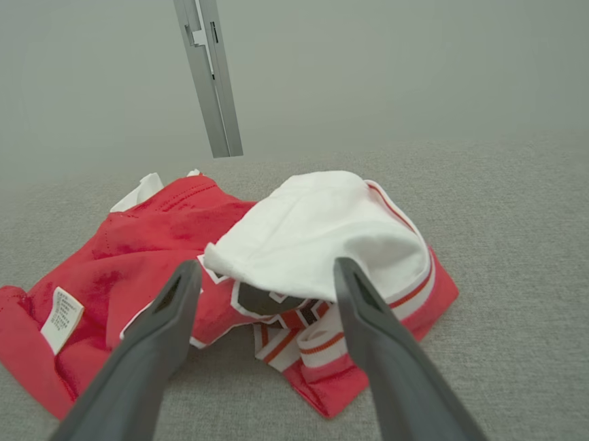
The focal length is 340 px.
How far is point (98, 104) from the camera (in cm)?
74.7
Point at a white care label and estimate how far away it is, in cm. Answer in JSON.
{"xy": [66, 313], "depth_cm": 19.8}
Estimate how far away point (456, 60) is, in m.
0.59
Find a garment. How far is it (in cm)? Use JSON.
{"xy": [154, 235], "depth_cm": 20.4}
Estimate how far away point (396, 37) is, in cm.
58.8
